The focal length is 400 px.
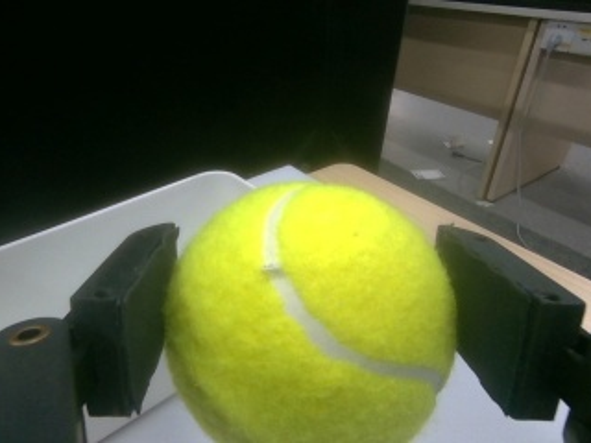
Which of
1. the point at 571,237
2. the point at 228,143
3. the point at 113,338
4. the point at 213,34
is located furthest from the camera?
the point at 571,237

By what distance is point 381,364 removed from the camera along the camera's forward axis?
0.240ft

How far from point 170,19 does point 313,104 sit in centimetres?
59.0

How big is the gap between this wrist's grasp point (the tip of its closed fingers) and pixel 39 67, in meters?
1.09

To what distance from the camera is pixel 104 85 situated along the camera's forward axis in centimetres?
103.4

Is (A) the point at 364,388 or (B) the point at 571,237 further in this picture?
(B) the point at 571,237

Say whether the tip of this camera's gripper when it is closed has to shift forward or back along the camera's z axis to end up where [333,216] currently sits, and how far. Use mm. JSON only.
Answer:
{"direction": "back", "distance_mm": 32}

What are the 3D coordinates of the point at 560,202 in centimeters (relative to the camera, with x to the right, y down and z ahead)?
(110.4, -8.1, 174.8)

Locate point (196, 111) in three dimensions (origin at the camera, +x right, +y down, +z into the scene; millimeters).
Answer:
(-308, -342, 1230)

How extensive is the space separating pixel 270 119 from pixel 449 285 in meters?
1.37

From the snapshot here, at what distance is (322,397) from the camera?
70 mm

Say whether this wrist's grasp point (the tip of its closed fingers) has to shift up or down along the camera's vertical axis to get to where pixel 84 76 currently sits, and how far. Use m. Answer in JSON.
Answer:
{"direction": "up", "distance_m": 0.381}

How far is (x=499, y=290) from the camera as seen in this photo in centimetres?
7.9

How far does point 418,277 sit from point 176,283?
4.9 cm

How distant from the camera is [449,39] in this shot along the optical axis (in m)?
1.63

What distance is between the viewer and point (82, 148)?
1.08 metres

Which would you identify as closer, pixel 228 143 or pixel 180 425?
pixel 180 425

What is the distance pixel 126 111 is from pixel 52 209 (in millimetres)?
359

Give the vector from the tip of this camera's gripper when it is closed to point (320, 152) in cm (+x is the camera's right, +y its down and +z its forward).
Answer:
(9.4, -27.7, 146.9)

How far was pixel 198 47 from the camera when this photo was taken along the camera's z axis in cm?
112.8

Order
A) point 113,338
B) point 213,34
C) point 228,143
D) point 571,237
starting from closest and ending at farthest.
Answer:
1. point 113,338
2. point 213,34
3. point 228,143
4. point 571,237

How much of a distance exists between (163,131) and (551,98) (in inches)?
51.51

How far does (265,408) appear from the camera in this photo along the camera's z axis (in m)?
0.07

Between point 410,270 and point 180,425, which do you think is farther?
point 180,425

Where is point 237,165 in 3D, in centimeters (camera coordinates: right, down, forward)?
(-21.0, -20.2, 143.5)

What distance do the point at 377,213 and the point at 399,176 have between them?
1918 mm

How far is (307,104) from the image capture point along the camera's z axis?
1457mm
